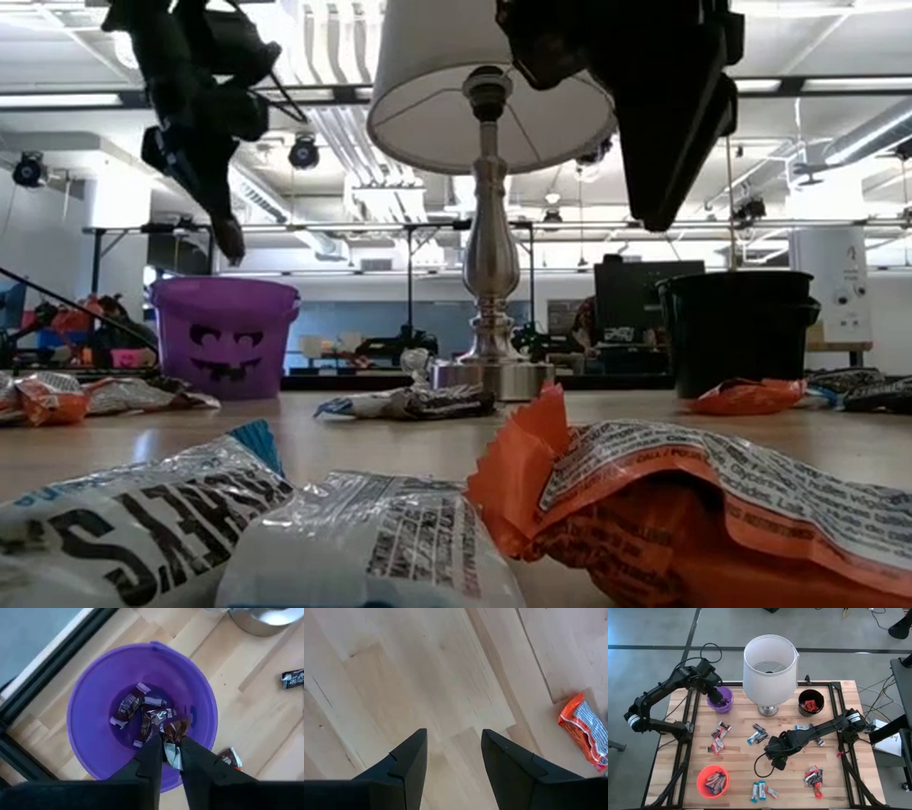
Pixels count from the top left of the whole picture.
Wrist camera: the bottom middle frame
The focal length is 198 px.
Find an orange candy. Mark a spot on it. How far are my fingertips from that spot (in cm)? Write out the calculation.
Where the fingertips would meet: pixel (460, 740), depth ≈ 10.9 cm
Orange candy: pixel (587, 733), depth ≈ 20.1 cm
Ahead = object depth - fingertip depth = 20.1 - 10.9 = 9.2 cm
Right of the fingertips ≈ 14.1 cm
Down from the fingertips ≈ 0.9 cm
Total distance = √(ahead² + right² + down²) = √(9.2² + 14.1² + 0.9²) = 16.9 cm
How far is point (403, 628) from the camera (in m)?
0.190
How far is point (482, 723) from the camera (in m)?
0.215
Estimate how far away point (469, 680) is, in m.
0.203
